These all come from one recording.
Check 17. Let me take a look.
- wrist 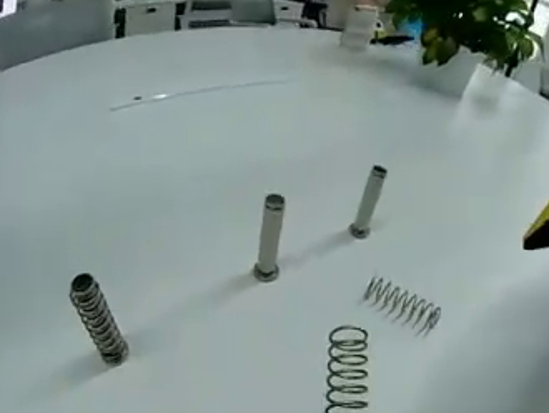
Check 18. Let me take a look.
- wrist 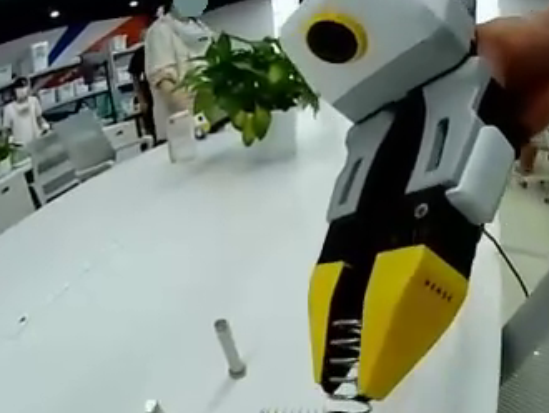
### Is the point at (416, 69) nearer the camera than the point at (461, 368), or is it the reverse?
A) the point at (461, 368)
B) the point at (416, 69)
B

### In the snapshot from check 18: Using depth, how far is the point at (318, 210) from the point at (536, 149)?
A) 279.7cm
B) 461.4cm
A

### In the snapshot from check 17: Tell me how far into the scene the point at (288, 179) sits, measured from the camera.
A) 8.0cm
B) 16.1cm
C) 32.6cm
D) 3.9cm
C

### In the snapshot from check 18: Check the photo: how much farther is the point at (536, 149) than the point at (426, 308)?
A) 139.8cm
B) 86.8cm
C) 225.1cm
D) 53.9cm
C

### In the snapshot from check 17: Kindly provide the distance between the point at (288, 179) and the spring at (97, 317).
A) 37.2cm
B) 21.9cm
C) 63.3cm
B

